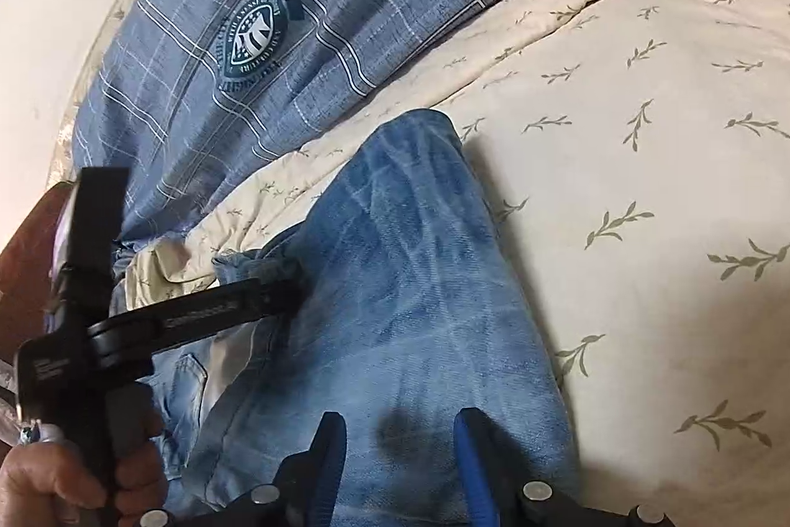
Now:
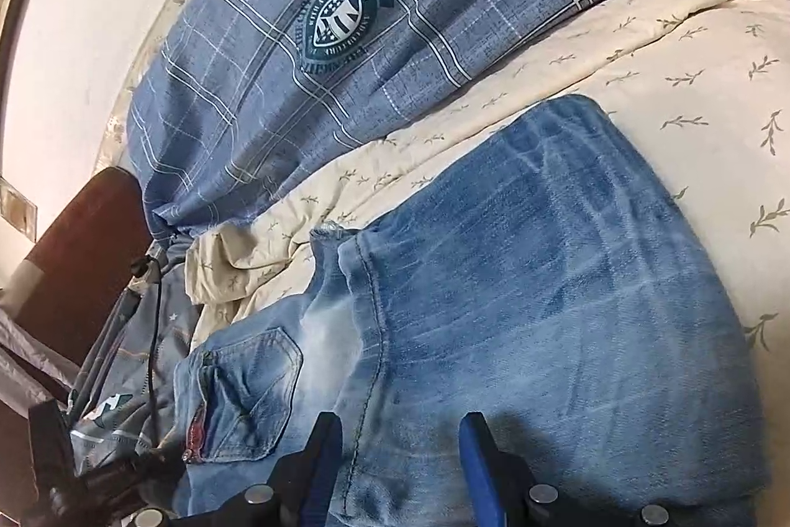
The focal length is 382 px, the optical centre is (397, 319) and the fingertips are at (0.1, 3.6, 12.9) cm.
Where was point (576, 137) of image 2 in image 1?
[400, 167]
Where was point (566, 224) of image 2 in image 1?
[395, 262]
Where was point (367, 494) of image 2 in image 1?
[223, 485]
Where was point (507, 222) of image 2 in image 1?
[357, 258]
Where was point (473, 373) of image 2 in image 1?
[319, 392]
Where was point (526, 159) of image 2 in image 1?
[359, 199]
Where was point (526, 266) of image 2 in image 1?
[368, 301]
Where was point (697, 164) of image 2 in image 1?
[547, 171]
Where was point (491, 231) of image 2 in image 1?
[348, 266]
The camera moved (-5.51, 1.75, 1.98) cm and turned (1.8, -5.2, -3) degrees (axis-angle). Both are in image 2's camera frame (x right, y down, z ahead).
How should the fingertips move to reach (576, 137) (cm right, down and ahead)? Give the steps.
Match in image 1: (400, 167)
Lens distortion: too large to triangulate
Depth by eye ~ 13.4 cm
Right of the camera ~ 7.5 cm
Down from the camera ~ -7.6 cm
From the fingertips = (right, down, depth) - fingertips = (7.5, -7.6, 13.4) - (0.1, 3.6, 12.9) = (7.4, -11.2, 0.5) cm
Between the fingers? no
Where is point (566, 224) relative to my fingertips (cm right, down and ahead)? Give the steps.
Match in image 1: (395, 262)
Lens distortion: too large to triangulate
Depth by eye ~ 13.0 cm
Right of the camera ~ 6.4 cm
Down from the camera ~ -3.5 cm
From the fingertips = (right, down, depth) - fingertips = (6.4, -3.5, 13.0) - (0.1, 3.6, 12.9) = (6.3, -7.1, 0.1) cm
Between the fingers? no
